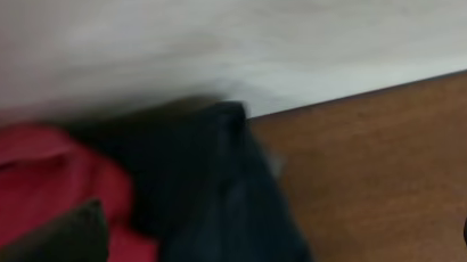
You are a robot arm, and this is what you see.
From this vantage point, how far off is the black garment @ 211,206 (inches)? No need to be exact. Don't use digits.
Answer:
Seven inches
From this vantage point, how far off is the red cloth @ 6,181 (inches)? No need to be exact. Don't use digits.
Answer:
Seven inches
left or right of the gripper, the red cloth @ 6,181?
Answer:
Left
